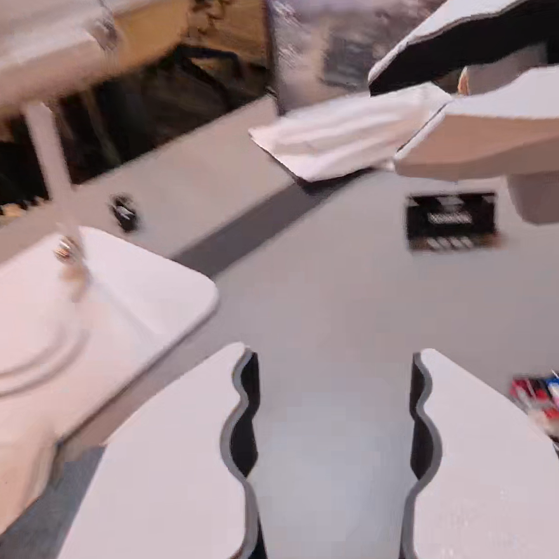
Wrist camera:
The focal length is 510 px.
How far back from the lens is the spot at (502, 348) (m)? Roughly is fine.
0.29
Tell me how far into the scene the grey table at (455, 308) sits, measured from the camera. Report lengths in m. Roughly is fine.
0.33
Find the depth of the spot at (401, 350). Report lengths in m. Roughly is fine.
0.30
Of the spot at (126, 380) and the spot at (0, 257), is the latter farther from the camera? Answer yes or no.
yes
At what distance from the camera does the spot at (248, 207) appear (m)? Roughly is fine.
0.45
